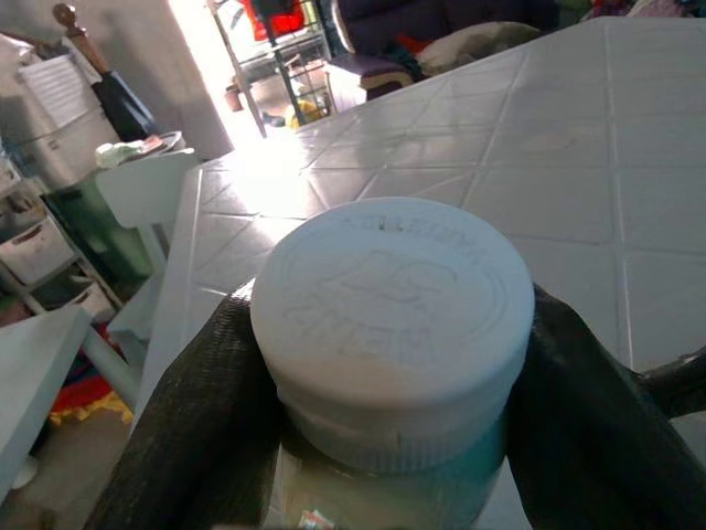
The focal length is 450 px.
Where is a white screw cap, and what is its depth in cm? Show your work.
Position in the image: (391, 321)
Opposite edges: (275, 380), (531, 279)
Apparent size = sqrt((531 - 275)^2 + (380 - 279)^2) = 275 px
True size: about 3.9 cm
Depth = focal length * true size / apparent size = 450 * 3.9 / 275 = 6.4 cm
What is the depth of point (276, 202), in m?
0.488
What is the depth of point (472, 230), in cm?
7.0
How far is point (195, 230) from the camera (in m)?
0.485
